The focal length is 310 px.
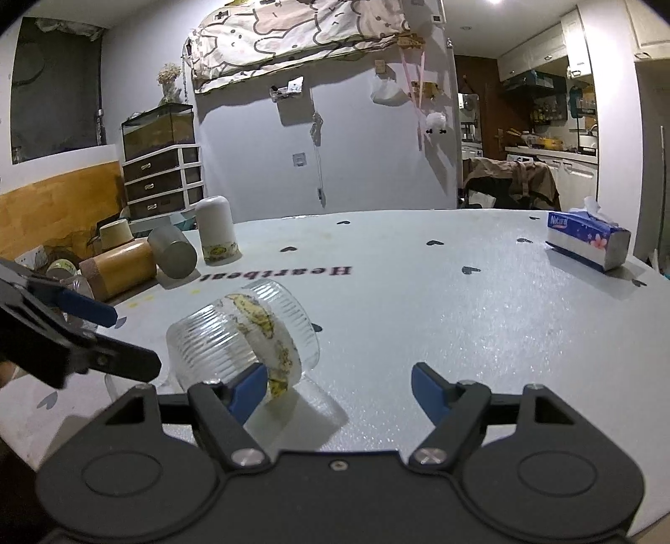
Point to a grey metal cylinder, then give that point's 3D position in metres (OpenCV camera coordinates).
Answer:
(171, 257), at (-0.257, -0.049, 0.419)

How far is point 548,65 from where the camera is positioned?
5.401 ft

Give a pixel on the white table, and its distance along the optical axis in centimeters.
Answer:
[460, 317], 27.6 centimeters

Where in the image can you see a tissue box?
(586, 238)

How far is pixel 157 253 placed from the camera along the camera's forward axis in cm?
41.9

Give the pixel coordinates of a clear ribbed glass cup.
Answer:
(243,330)

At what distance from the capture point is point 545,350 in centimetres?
21.3

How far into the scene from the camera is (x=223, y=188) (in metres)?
1.34

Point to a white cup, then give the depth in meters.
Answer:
[215,230], 0.488 meters

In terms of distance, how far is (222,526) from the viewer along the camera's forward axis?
38 mm

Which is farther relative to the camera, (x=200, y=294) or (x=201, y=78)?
(x=201, y=78)

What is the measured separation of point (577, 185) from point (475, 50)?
6.238ft

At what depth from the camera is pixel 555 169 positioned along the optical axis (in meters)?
1.86

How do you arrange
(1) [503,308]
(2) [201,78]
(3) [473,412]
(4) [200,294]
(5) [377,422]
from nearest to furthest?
(3) [473,412], (5) [377,422], (1) [503,308], (4) [200,294], (2) [201,78]

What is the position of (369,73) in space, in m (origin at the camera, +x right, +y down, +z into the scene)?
(0.115, -0.892, 1.055)

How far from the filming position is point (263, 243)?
563mm

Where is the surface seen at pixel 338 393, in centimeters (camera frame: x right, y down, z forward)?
(-0.3, 7.1, 20.7)

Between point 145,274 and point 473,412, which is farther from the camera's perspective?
point 145,274

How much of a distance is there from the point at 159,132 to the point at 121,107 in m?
0.52

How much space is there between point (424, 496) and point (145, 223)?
1.44 metres

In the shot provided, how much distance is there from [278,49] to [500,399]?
142.6 cm

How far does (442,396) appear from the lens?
10.0cm

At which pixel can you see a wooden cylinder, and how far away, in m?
(119, 268), 0.386 m
